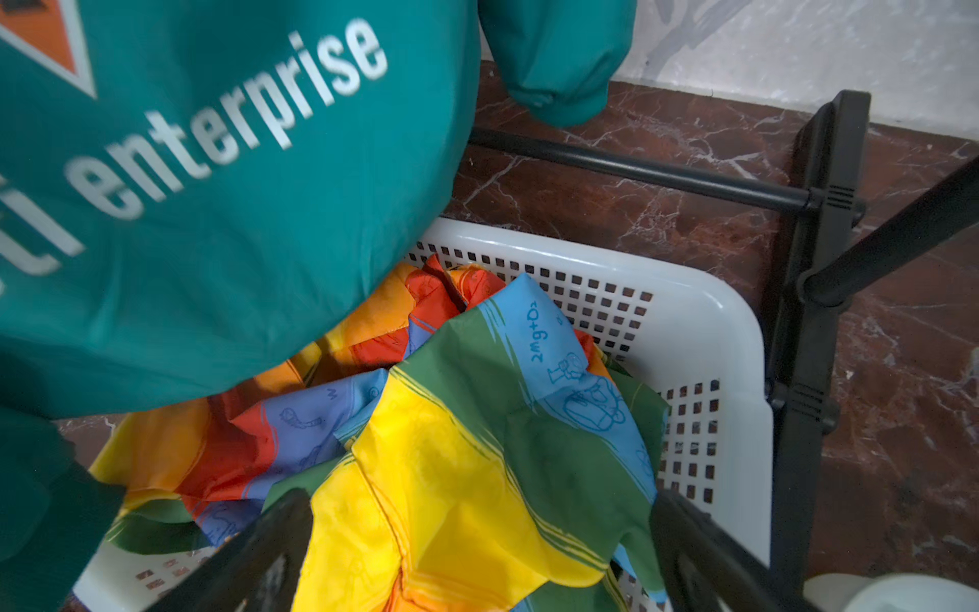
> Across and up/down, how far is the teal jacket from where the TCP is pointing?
Left: 11.2 centimetres; up: 7.9 centimetres
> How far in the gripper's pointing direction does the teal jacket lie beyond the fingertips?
10.4 centimetres
